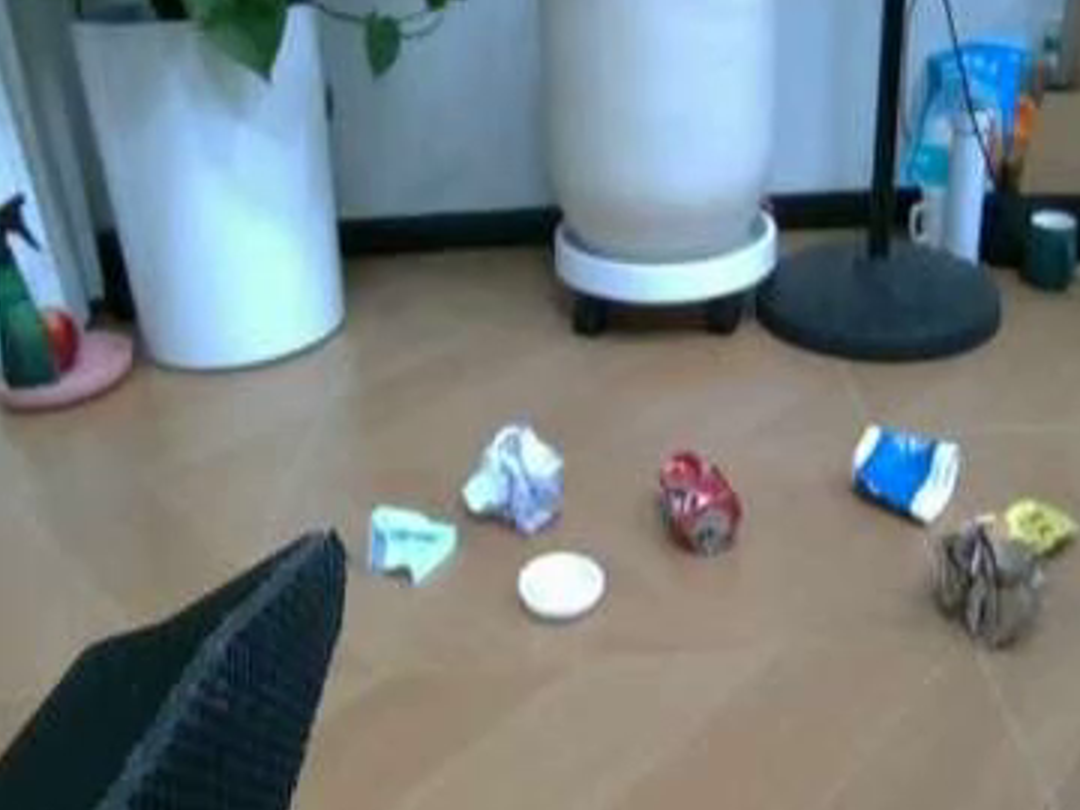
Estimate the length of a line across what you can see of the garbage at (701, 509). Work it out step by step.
True size ~ 12.6 cm
Edges: (682, 450), (716, 552)
Size in pixels = sqrt((716 - 682)**2 + (552 - 450)**2) = 108 px
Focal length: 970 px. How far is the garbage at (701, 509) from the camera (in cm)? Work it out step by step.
Depth = focal length * true size / size in pixels = 970 * 12.6 / 108 = 113.2 cm
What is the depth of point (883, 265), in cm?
169.1
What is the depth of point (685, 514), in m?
1.105
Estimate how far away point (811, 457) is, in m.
1.292
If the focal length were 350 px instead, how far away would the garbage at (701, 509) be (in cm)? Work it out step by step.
Depth = focal length * true size / size in pixels = 350 * 12.6 / 108 = 40.8 cm
